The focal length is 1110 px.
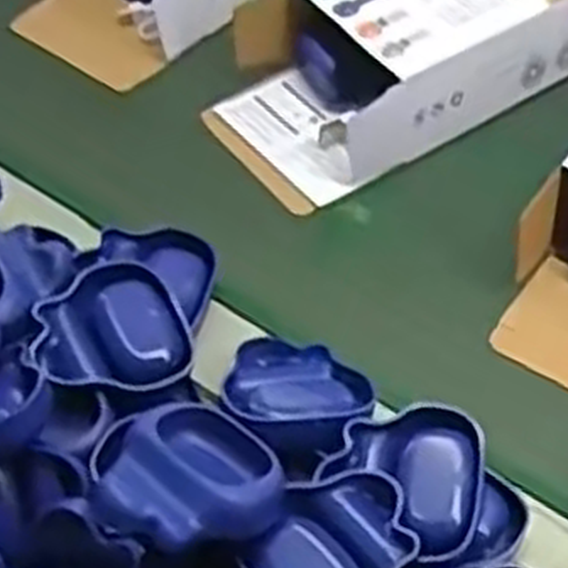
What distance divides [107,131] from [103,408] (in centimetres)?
19.9

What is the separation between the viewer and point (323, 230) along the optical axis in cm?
53.8

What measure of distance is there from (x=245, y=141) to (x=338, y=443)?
0.654ft

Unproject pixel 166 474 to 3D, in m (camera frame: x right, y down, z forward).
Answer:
(-0.041, 0.066, 0.390)

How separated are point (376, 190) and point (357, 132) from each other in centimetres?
3.1

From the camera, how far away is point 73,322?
0.457m

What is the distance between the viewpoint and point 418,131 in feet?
1.800

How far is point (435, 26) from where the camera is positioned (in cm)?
54.8

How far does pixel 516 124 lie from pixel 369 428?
0.213 meters

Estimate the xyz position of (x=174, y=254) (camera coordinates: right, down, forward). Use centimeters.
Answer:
(-4.8, -1.3, 50.5)

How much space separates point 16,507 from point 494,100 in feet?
1.027

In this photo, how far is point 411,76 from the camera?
20.74 inches

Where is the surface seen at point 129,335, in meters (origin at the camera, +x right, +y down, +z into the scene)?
(-0.062, 0.021, 0.453)

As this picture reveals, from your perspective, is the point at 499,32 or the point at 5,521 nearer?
the point at 5,521

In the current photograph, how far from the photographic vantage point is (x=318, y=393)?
1.494ft

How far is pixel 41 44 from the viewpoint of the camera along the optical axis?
0.614m

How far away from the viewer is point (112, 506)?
0.376 m

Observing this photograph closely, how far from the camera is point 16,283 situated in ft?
1.512

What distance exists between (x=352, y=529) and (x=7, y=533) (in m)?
0.128
